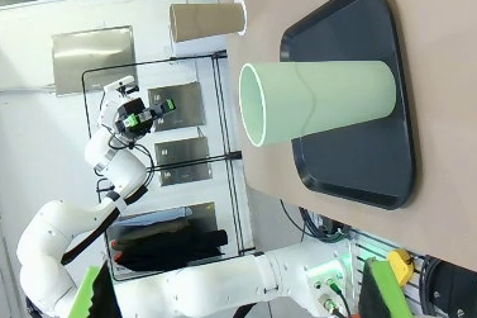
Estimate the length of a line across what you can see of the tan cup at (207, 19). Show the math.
Actual size ~ 6.9 cm
Edge pixels: (207, 4), (207, 36)
Size in the image = 36 - 4 = 32 px
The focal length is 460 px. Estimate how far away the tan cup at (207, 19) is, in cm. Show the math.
Depth = focal length * actual size / size in the image = 460 * 6.9 / 32 = 99.2 cm
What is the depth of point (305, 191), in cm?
78.8
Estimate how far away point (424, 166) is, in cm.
45.4
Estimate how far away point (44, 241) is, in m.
0.966
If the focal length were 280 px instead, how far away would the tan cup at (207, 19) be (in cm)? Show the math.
Depth = focal length * actual size / size in the image = 280 * 6.9 / 32 = 60.4 cm
